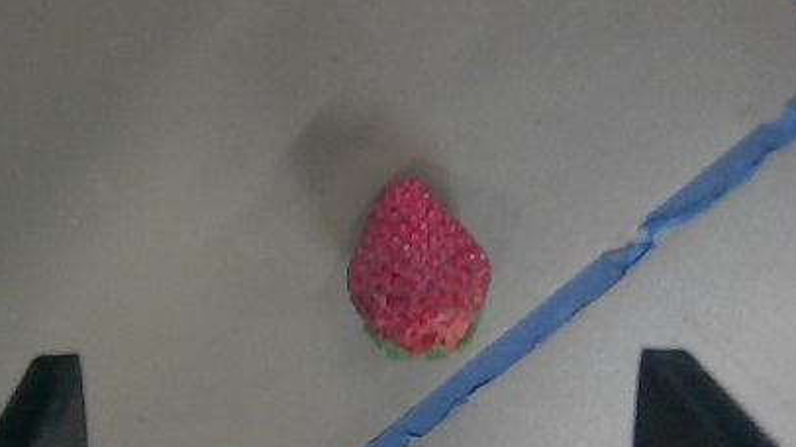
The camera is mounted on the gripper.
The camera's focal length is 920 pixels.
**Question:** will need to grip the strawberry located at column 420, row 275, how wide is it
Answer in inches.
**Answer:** It measures about 1.3 inches.

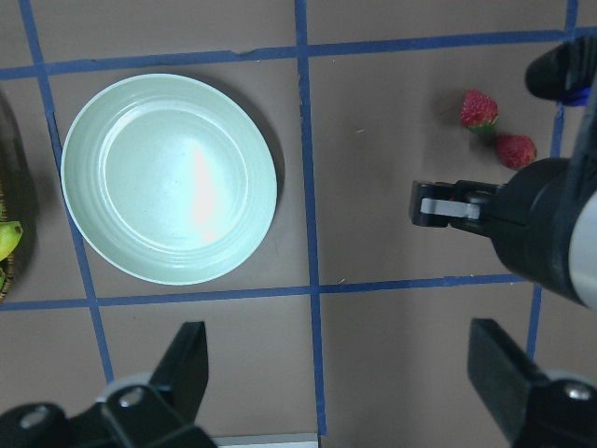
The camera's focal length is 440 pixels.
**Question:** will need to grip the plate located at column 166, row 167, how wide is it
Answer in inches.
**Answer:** It measures about 7.8 inches.

